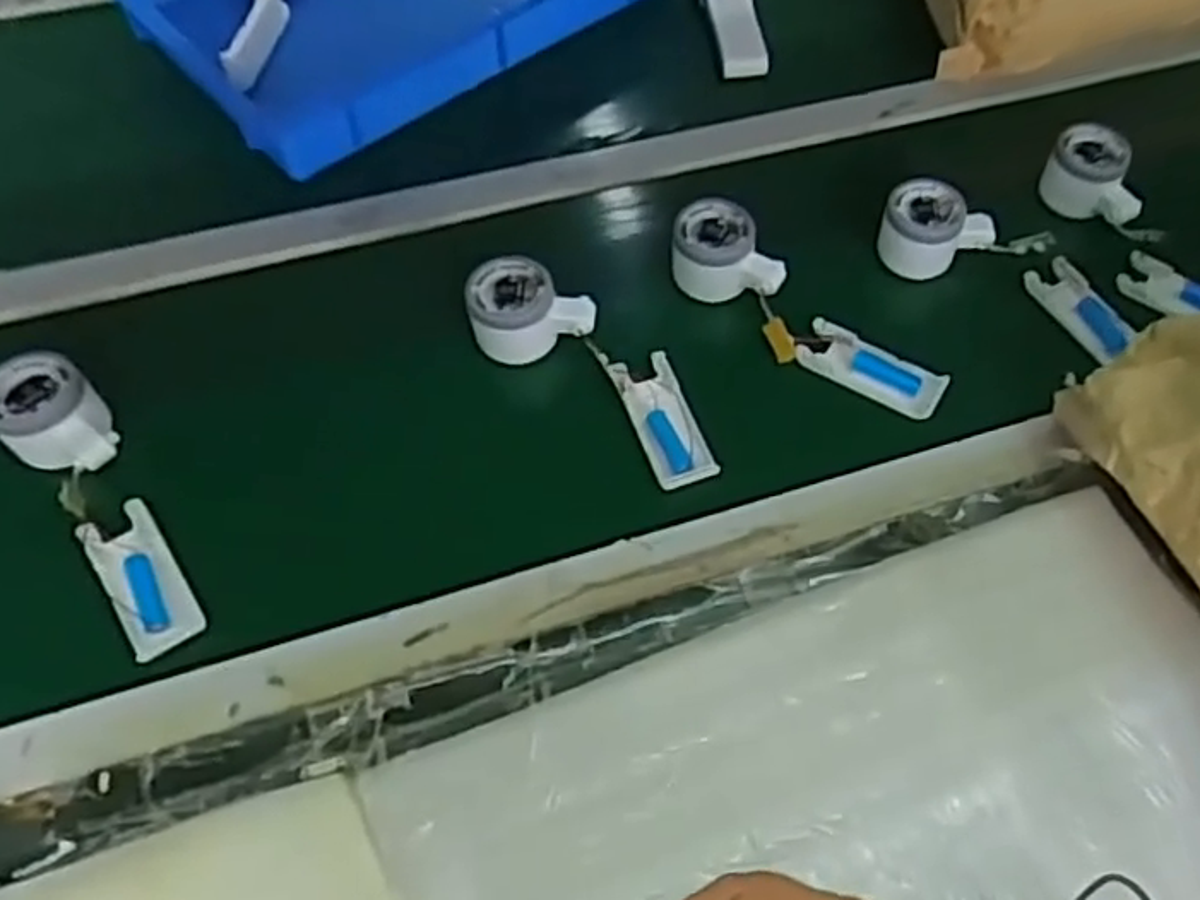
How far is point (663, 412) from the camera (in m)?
0.681
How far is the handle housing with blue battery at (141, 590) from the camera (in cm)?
61.1
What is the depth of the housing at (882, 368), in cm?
72.8
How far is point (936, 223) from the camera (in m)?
0.748
